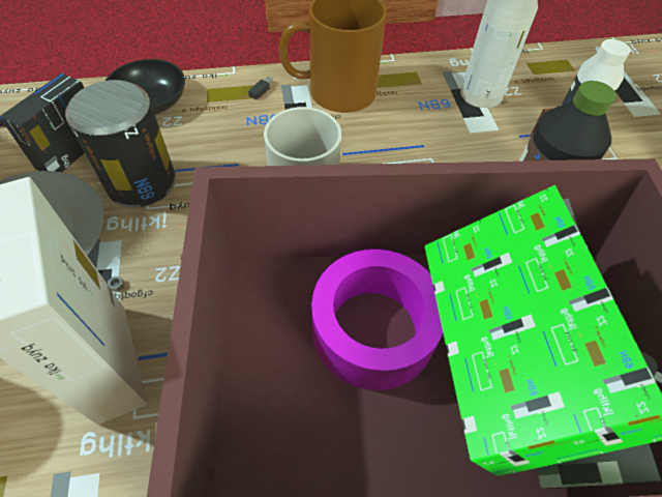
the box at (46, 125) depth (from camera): 49 cm
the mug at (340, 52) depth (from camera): 54 cm
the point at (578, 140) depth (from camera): 43 cm
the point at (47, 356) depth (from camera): 29 cm
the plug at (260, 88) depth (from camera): 61 cm
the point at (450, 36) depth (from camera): 197 cm
